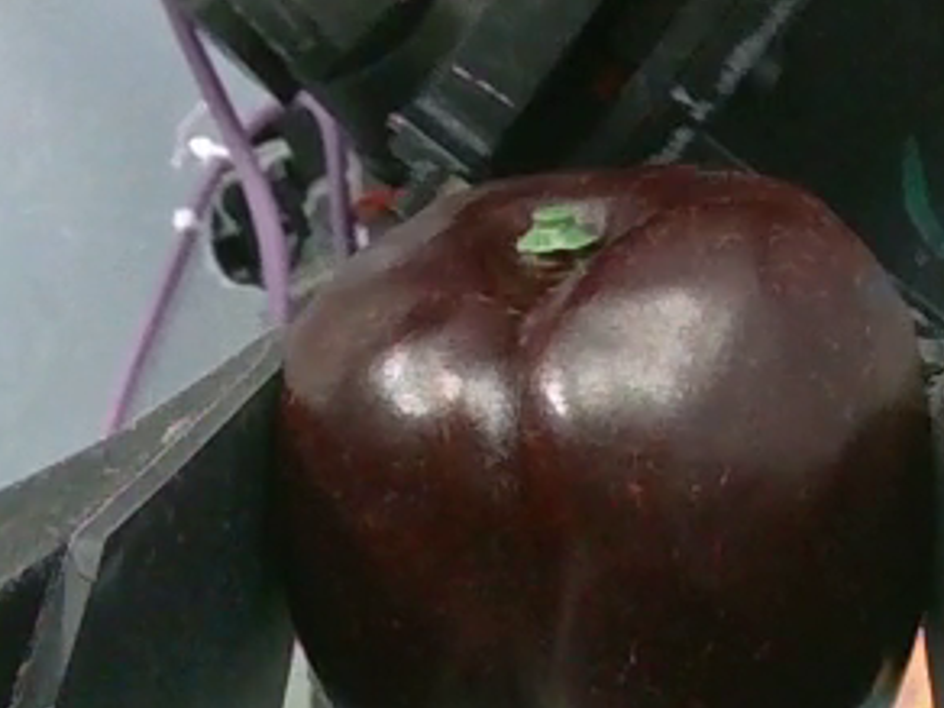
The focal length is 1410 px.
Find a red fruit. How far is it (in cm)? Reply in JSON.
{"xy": [599, 463], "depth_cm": 10.9}
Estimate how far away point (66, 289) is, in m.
0.546
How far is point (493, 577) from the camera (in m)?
0.111
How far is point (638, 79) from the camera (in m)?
0.164
